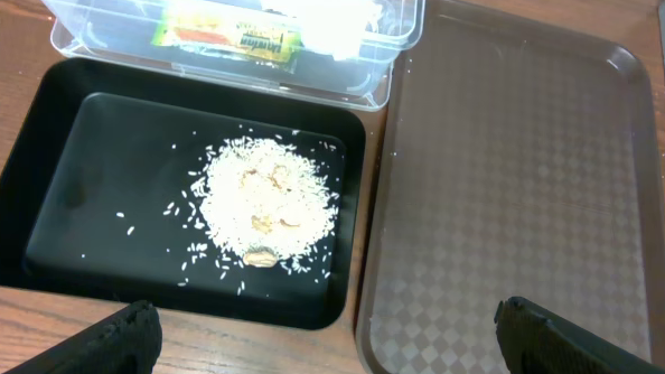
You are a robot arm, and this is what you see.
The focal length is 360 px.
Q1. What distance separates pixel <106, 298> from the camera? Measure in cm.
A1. The distance from the camera to pixel <106, 298> is 27.8 centimeters.

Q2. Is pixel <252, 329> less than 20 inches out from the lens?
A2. yep

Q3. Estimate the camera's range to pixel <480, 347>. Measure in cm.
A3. From the lens, pixel <480, 347> is about 32.0 centimeters away.

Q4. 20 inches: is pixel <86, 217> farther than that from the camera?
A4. nope

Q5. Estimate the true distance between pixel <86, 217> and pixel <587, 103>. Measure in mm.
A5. In the real scene, pixel <86, 217> and pixel <587, 103> are separated by 523 millimeters, point to point.

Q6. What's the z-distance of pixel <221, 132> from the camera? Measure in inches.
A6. The depth of pixel <221, 132> is 13.3 inches.

